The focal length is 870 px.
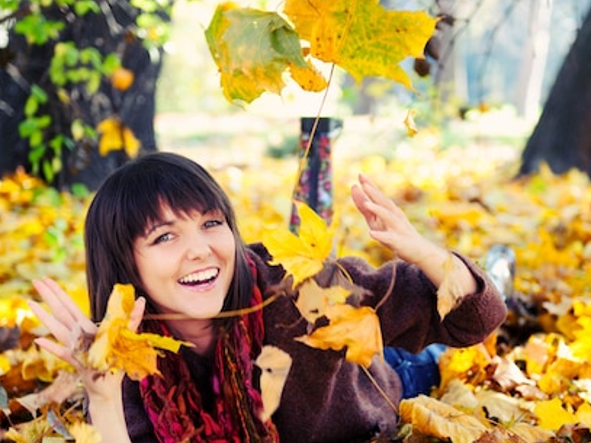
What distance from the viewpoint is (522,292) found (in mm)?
2994

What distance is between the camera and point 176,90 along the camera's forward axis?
2001 cm

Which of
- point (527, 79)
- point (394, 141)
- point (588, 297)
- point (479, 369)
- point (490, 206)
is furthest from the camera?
point (527, 79)

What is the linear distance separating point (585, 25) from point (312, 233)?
5265 millimetres

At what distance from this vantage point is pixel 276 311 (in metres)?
1.75

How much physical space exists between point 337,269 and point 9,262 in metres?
2.31

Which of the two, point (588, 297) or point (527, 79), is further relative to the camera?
point (527, 79)

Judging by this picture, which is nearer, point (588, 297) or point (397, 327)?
point (397, 327)

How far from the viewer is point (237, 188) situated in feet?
20.3

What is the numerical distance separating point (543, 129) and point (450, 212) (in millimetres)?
2395

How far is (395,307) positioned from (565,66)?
202 inches

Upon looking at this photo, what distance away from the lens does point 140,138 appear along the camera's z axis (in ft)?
18.4

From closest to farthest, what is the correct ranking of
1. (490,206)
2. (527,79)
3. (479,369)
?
(479,369)
(490,206)
(527,79)

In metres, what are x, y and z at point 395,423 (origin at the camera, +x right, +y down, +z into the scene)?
(0.23, 0.46, 1.96)

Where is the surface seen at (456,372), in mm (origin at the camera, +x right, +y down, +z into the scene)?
(414, 388, 2227)

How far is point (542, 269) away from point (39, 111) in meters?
2.88

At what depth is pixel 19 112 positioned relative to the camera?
17.0ft

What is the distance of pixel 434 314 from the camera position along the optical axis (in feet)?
5.63

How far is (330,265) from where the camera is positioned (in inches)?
60.9

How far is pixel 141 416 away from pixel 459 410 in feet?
2.31

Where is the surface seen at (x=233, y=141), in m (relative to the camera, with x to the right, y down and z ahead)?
(-0.90, -1.15, 12.63)

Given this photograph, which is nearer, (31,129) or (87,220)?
(87,220)

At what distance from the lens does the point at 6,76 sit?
16.1ft
